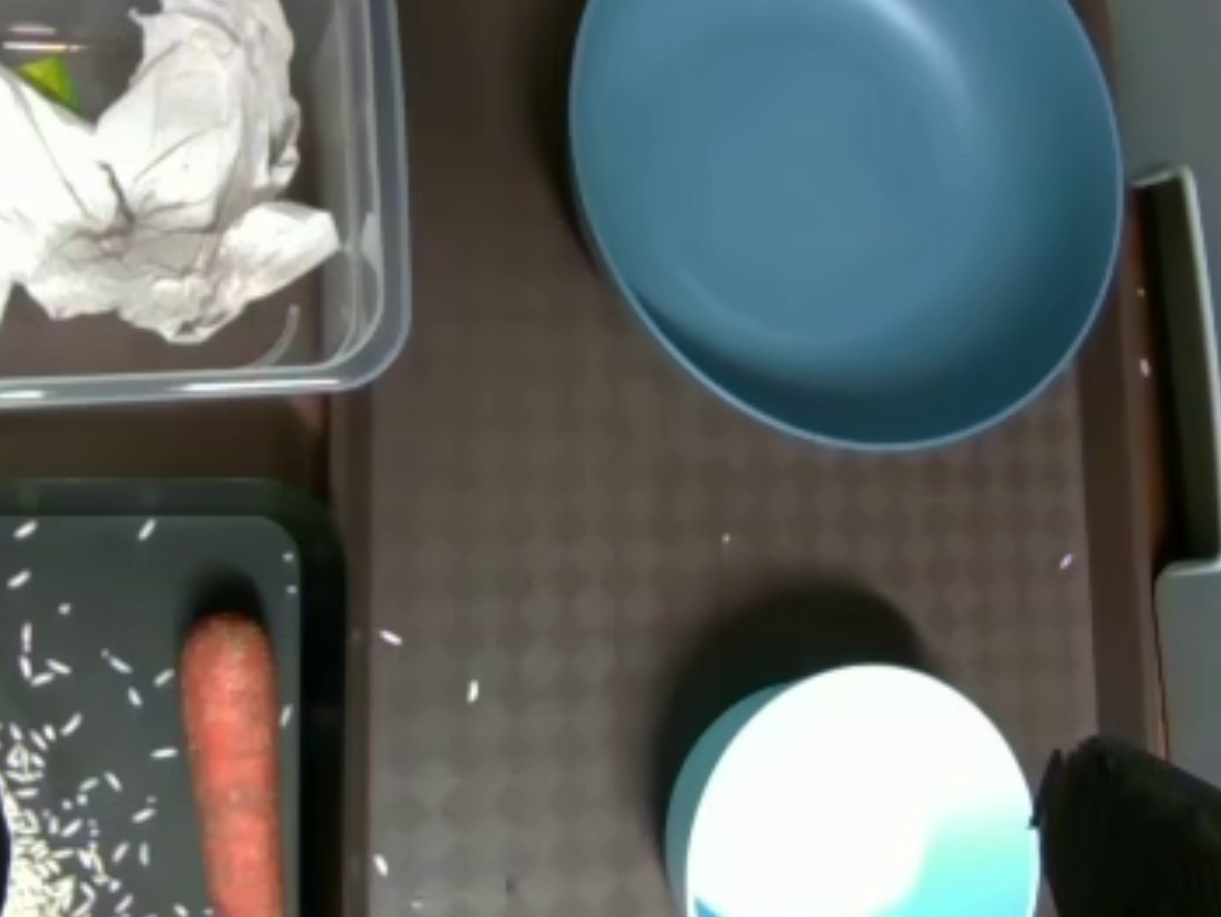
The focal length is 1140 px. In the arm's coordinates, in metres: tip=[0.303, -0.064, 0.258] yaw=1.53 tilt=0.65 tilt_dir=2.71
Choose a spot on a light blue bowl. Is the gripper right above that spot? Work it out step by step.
Light blue bowl: pixel (842, 127)
Where the gripper would land: (270, 632)
Gap right in the image ~ 0.204 m
Gap up in the image ~ 0.182 m
Image right, in the arm's axes = (cos(yaw), sin(yaw)) = (cos(1.53), sin(1.53)) = (0.041, 0.999)
Image up, in the arm's axes = (-sin(yaw), cos(yaw)) = (-0.999, 0.041)
Move = gap right * image right + gap up * image up = 0.204 * (0.041, 0.999) + 0.182 * (-0.999, 0.041) = (-0.173, 0.211) m
New position = tip + move = (0.303, -0.064) + (-0.173, 0.211) = (0.130, 0.147) m
Length of the move = sqrt((-0.173)**2 + 0.211**2) = 0.273 m
Lined up (within 0.02 m)? 0.273 >= 0.02, so no
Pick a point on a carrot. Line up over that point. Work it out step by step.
Carrot: pixel (221, 657)
Where the gripper would land: (270, 632)
Gap right in the image ~ -0.014 m
Gap up in the image ~ -0.008 m
Image right, in the arm's axes = (cos(yaw), sin(yaw)) = (cos(1.53), sin(1.53)) = (0.041, 0.999)
Image up, in the arm's axes = (-sin(yaw), cos(yaw)) = (-0.999, 0.041)
Move = gap right * image right + gap up * image up = -0.014 * (0.041, 0.999) + (-0.008) * (-0.999, 0.041) = (0.007, -0.014) m
New position = tip + move = (0.303, -0.064) + (0.007, -0.014) = (0.310, -0.078) m
Length of the move = sqrt(0.007**2 + (-0.014)**2) = 0.016 m
Lined up to begin with (within 0.02 m)? 0.016 < 0.02, so yes
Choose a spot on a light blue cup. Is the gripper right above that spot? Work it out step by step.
Light blue cup: pixel (849, 803)
Where the gripper would land: (270, 632)
Gap right in the image ~ 0.200 m
Gap up in the image ~ -0.062 m
Image right, in the arm's axes = (cos(yaw), sin(yaw)) = (cos(1.53), sin(1.53)) = (0.041, 0.999)
Image up, in the arm's axes = (-sin(yaw), cos(yaw)) = (-0.999, 0.041)
Move = gap right * image right + gap up * image up = 0.200 * (0.041, 0.999) + (-0.062) * (-0.999, 0.041) = (0.070, 0.197) m
New position = tip + move = (0.303, -0.064) + (0.070, 0.197) = (0.373, 0.133) m
Length of the move = sqrt(0.070**2 + 0.197**2) = 0.209 m
Lined up (within 0.02 m)? 0.209 >= 0.02, so no
